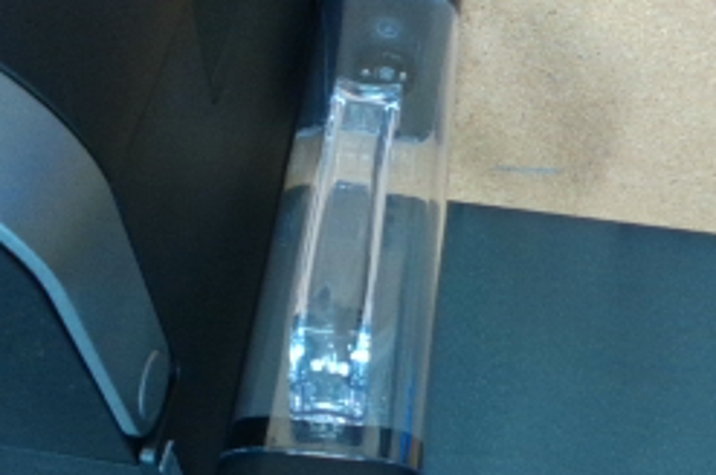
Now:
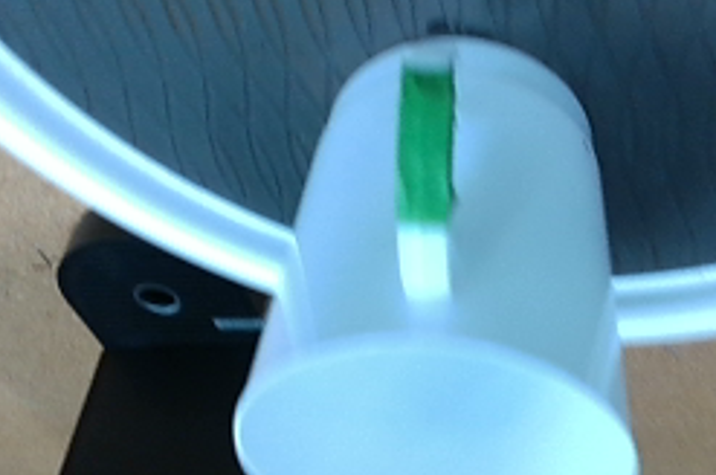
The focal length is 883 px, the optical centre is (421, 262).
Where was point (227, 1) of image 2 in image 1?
out of view
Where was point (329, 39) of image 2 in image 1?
out of view
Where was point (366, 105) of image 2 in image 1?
out of view
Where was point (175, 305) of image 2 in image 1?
out of view
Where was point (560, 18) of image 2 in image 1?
out of view
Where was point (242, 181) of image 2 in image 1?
out of view
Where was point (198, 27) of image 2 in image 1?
out of view
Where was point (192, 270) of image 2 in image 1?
out of view
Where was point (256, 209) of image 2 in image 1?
out of view
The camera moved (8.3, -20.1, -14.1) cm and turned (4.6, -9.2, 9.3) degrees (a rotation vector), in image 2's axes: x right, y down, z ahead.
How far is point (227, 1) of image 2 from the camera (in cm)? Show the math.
Same point in image 1: out of view, so can't triangulate
Depth by eye ≈ 19.1 cm
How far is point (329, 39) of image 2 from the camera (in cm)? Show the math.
Same point in image 1: out of view, so can't triangulate
Depth by eye ≈ 19.6 cm
